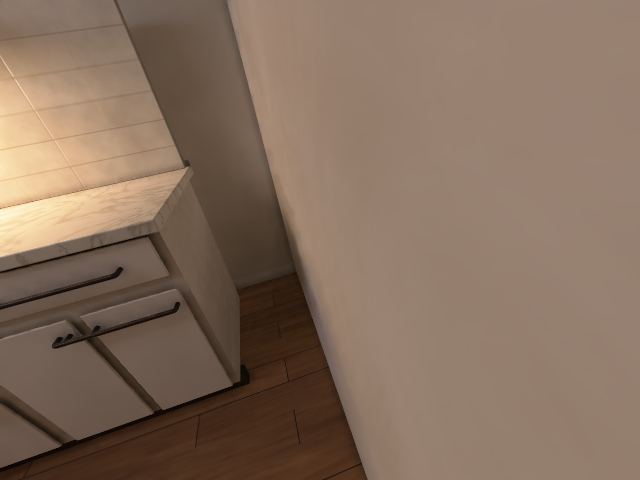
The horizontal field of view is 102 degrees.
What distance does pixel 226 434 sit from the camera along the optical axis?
1.065 metres

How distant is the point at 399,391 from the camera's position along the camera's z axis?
0.819 ft

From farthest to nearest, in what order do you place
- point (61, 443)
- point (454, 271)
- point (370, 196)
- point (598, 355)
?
point (61, 443) > point (370, 196) > point (454, 271) > point (598, 355)

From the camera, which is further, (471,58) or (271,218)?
(271,218)

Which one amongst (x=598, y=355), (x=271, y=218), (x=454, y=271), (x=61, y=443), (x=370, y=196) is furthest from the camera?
(x=271, y=218)

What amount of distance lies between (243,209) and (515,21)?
5.365 feet

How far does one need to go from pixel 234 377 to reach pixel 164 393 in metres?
0.270

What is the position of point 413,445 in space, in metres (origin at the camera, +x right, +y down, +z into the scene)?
(0.091, 0.200, 0.254)

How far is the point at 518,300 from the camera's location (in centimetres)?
8.8

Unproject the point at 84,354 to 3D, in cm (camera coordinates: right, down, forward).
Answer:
(-79.0, 38.4, 87.5)

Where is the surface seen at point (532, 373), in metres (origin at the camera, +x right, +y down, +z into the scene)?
(0.074, 0.047, 0.091)

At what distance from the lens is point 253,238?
67.61 inches

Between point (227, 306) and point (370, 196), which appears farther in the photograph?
point (227, 306)

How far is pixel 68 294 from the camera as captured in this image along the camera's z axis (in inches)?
30.28

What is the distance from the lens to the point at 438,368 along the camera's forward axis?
159 mm

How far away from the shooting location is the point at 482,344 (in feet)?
0.370

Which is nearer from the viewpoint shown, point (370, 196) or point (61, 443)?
point (370, 196)

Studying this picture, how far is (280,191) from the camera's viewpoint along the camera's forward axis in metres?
1.169

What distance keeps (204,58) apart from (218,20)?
16.9 cm

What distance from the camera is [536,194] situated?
7.3cm

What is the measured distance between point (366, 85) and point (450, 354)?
0.513 feet

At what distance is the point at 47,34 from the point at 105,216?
0.749 meters

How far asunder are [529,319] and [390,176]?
95mm
